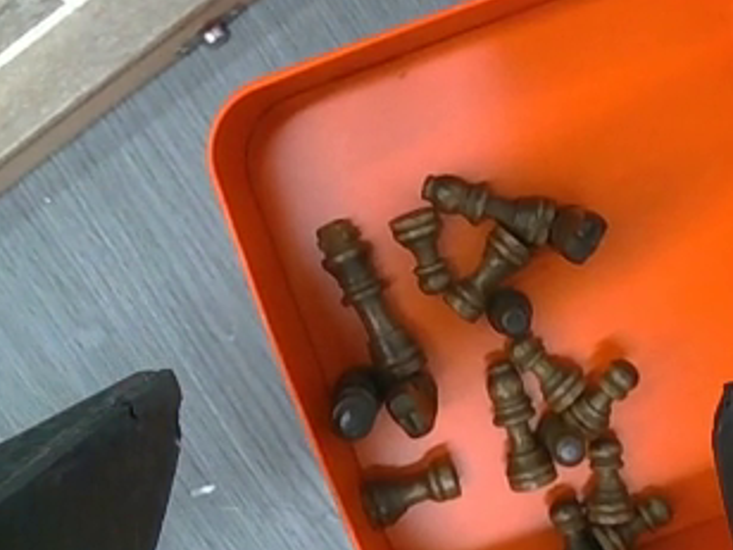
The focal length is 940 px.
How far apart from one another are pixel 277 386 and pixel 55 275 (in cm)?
8.3

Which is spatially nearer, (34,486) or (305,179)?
(34,486)

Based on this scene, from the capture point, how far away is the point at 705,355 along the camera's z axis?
0.30m

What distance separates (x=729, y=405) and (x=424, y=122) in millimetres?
185

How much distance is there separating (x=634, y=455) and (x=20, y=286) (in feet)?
0.70

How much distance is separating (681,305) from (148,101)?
18.9cm

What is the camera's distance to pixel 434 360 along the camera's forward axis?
311 mm

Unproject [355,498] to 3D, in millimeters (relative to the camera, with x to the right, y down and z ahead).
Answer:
(-3, 70, 291)

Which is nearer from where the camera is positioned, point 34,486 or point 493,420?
point 34,486

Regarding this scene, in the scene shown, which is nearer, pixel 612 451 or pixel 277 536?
pixel 612 451

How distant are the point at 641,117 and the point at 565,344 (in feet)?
0.26

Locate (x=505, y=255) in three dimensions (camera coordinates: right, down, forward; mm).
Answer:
(44, -6, 292)

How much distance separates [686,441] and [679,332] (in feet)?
0.12

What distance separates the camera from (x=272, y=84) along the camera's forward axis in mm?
256

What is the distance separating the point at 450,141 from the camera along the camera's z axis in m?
0.30

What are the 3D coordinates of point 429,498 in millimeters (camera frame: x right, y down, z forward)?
(21, 73, 305)

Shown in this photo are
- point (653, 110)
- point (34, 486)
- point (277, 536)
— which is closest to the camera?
point (34, 486)

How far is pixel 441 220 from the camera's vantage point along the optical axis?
30.7cm

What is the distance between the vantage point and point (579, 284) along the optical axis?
30.6 centimetres

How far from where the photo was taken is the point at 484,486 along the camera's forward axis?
1.030ft

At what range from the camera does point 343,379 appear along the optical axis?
30.5 cm

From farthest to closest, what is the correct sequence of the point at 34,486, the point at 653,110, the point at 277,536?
the point at 277,536 → the point at 653,110 → the point at 34,486

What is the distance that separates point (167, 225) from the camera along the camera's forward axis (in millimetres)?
318
